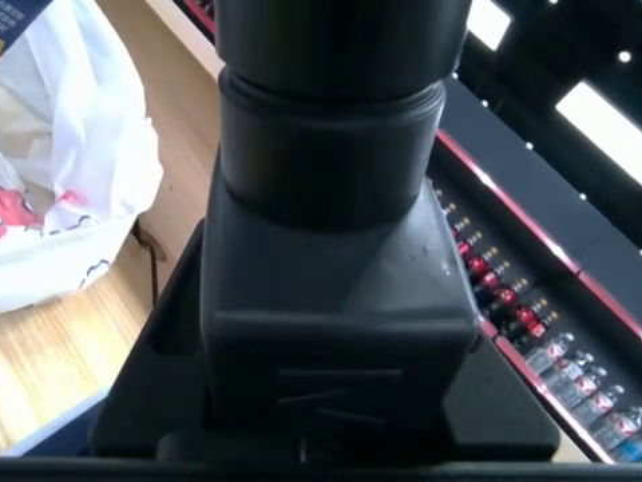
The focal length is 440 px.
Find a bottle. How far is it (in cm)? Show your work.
Position in the image: (597, 406)
Endpoints: (577, 419), (623, 387)
Span in the image = √((623 - 577)² + (419 - 387)²) = 56 px
True span ≈ 21.3 cm
Distance from the camera = focal length · true span / span in the image = 440 · 21.3 / 56 = 167.4 cm
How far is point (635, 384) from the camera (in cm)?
166.5
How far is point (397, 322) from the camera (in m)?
0.06
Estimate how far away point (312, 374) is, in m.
0.06
